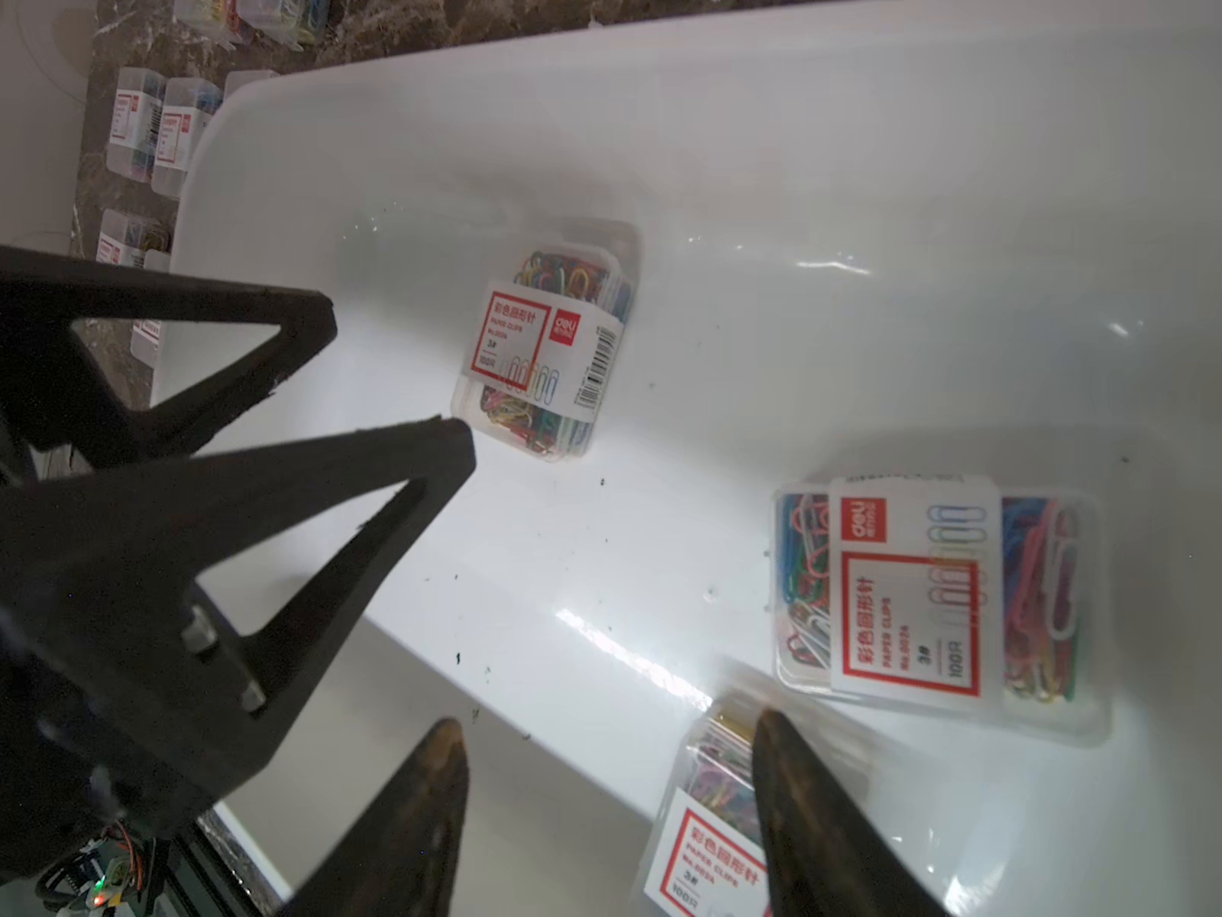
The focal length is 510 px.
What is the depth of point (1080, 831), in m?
0.13
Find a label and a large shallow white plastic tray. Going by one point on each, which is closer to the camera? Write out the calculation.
Label: at (546, 341), depth ~ 17.3 cm
Large shallow white plastic tray: at (994, 256), depth ~ 13.2 cm
Depths: 13.2 < 17.3
Answer: large shallow white plastic tray
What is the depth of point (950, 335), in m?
0.14
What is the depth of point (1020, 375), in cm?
13.1
